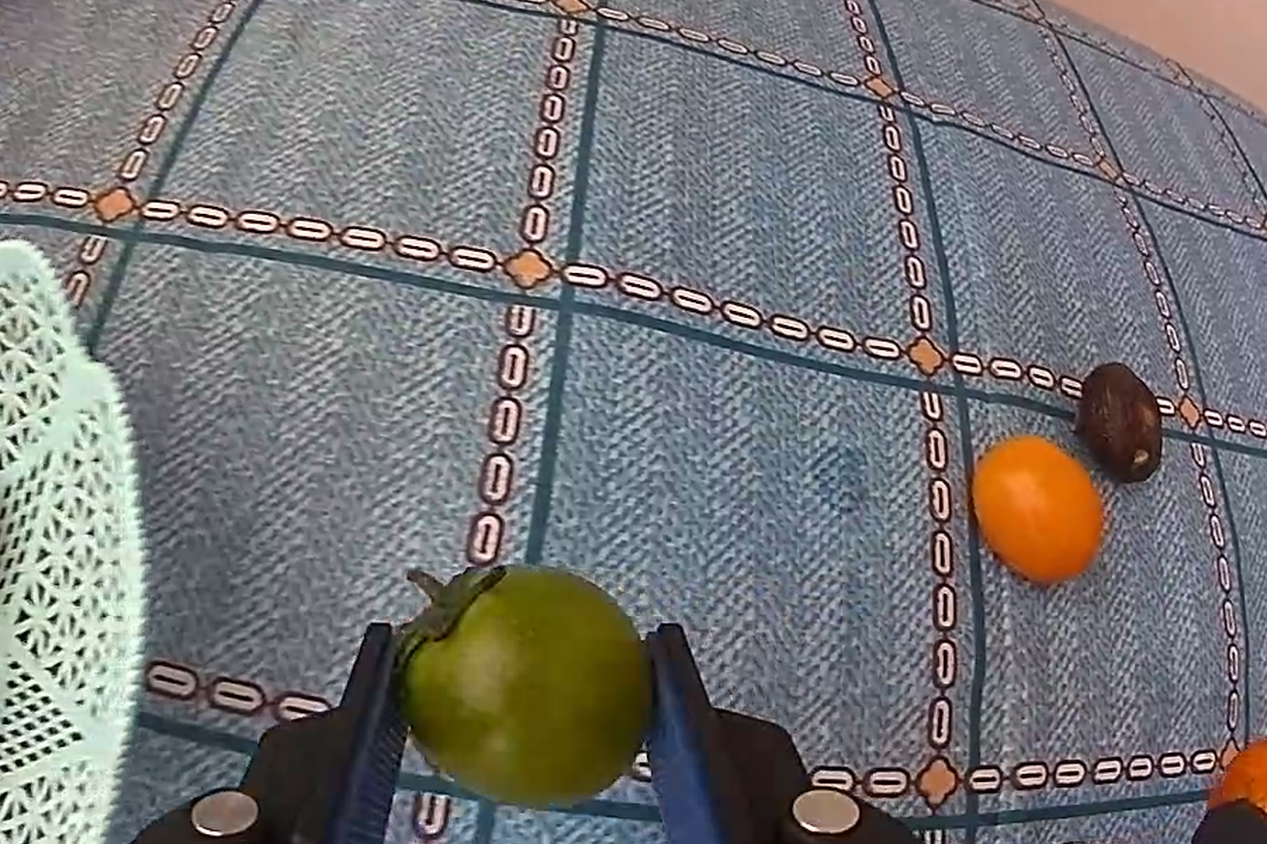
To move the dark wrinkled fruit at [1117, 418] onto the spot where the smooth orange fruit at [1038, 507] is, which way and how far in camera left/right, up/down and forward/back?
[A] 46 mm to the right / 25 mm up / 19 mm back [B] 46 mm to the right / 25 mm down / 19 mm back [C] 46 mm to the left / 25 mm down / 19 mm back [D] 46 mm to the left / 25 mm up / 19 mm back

C

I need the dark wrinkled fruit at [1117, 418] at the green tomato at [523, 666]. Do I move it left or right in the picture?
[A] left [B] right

A

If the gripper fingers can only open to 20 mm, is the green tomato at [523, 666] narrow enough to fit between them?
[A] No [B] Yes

A

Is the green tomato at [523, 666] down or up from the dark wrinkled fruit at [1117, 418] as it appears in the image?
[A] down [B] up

A

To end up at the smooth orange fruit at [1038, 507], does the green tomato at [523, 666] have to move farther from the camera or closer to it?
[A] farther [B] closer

A

